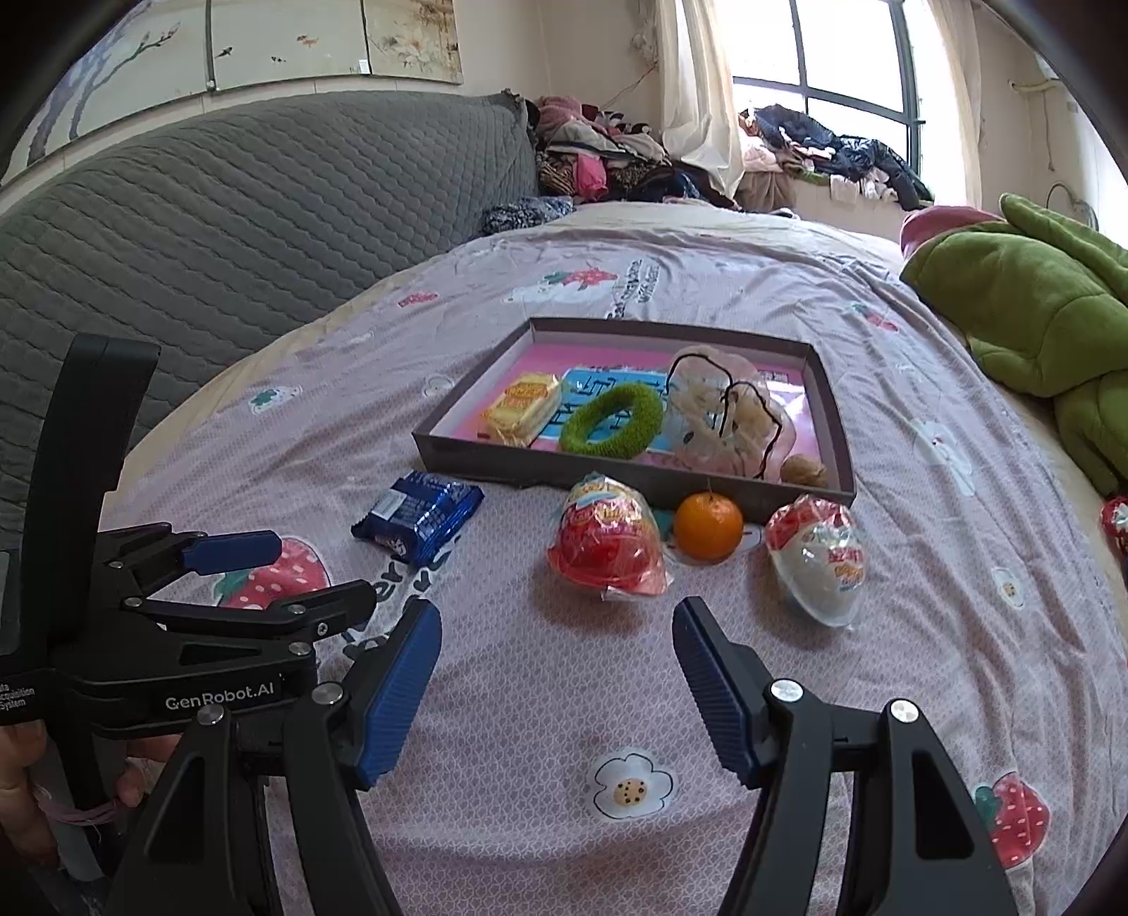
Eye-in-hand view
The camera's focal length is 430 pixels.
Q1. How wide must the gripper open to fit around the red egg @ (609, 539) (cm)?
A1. 4.9 centimetres

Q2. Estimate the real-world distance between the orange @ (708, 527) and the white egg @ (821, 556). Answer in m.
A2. 0.064 metres

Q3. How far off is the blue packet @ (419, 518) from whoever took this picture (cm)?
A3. 24.2 centimetres

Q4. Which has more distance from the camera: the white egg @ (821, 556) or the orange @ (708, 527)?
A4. the orange

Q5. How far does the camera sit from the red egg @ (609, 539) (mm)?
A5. 179 millimetres

